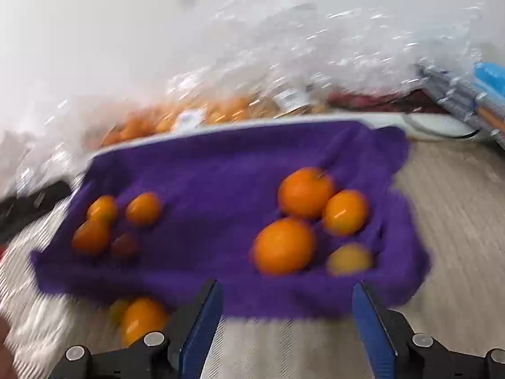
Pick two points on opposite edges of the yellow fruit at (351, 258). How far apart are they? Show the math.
True size ≈ 3.0 cm
Opposite edges: (326, 265), (370, 254)
Size in pixels = √((370 - 326)² + (265 - 254)²) = 45 px
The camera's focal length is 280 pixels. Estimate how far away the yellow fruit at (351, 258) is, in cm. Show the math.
Distance from the camera = focal length · true size / size in pixels = 280 · 3.0 / 45 = 18.7 cm
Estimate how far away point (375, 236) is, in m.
0.193
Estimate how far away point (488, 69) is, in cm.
30.8
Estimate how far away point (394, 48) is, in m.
0.336
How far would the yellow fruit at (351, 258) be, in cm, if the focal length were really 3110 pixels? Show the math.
Distance from the camera = focal length · true size / size in pixels = 3110 · 3.0 / 45 = 207.3 cm
